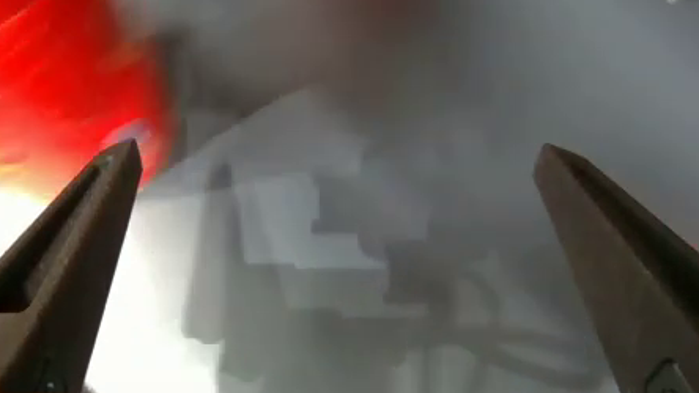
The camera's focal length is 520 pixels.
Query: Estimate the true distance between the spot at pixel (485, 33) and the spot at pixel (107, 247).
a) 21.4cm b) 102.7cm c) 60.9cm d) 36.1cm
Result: a)
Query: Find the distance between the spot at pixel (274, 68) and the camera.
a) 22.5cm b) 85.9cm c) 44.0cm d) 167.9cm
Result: a)
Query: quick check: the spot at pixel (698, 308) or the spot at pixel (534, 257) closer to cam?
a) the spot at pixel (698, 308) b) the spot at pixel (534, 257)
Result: a)
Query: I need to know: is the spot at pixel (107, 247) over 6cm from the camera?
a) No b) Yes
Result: b)
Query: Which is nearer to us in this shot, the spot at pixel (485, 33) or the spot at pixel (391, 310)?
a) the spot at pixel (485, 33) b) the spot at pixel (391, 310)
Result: b)
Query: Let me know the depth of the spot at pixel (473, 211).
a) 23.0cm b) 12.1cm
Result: a)
